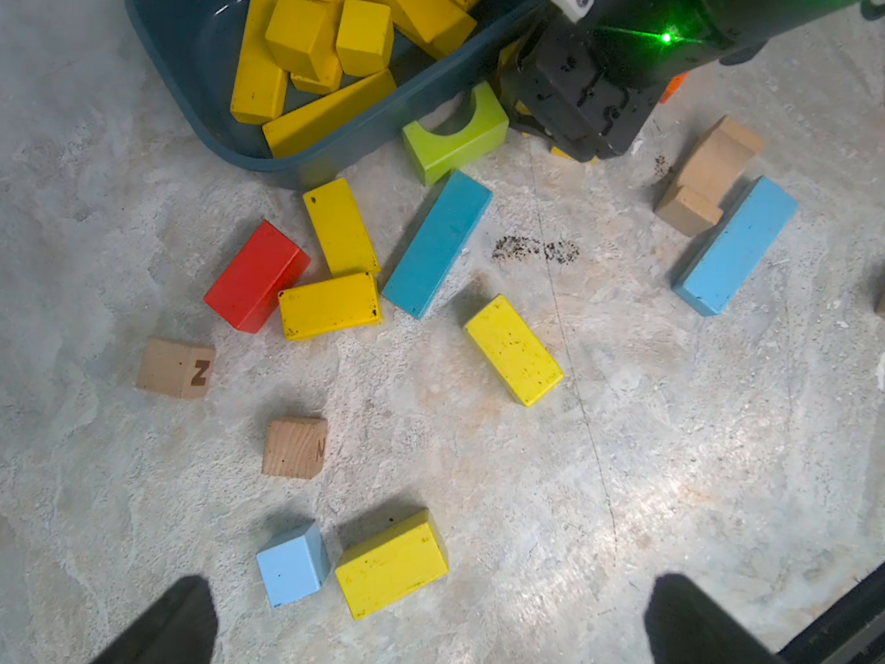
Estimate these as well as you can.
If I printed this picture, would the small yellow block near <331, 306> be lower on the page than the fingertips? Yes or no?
No.
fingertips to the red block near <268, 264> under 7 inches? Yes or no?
no
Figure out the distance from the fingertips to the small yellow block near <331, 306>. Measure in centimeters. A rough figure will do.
roughly 21 centimeters
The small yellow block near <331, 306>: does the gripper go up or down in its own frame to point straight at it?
You'd move down.
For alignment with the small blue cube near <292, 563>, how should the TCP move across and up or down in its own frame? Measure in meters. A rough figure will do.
Move 0.08 meters to the left and 0.15 meters down.
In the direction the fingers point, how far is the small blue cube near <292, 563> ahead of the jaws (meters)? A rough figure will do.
It's 0.12 meters.
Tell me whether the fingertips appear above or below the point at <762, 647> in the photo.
In the photo, the fingertips are above the point at <762, 647>.
